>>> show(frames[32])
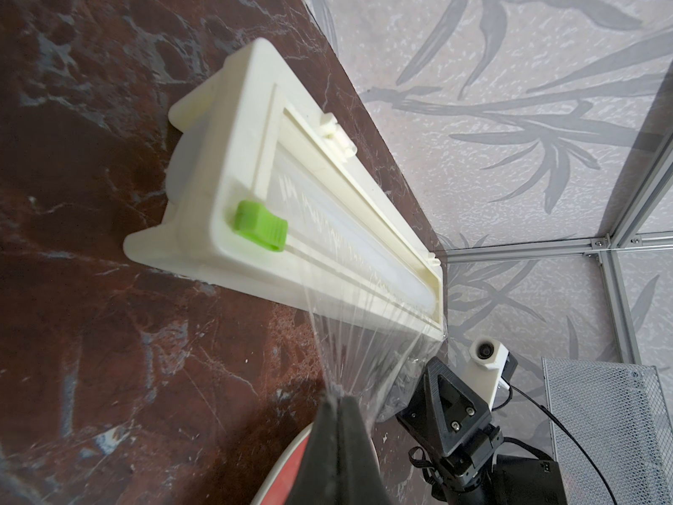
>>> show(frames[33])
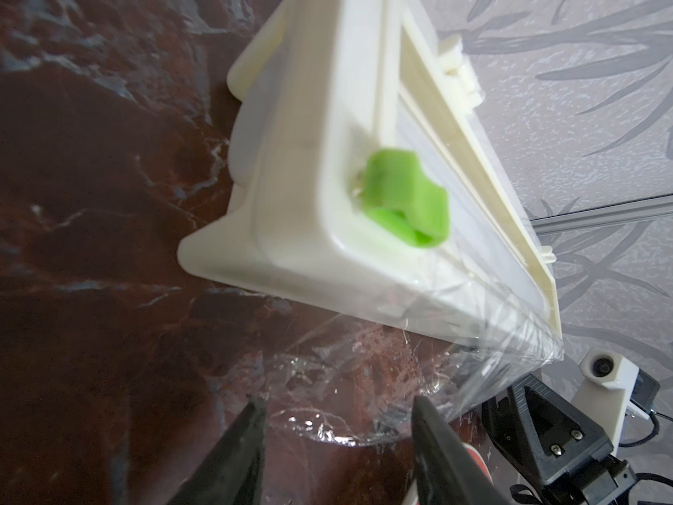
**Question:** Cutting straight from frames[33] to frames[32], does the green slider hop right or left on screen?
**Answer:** Left

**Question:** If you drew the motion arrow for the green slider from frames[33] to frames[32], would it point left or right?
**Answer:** Left

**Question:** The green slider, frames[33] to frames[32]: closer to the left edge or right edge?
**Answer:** Left edge

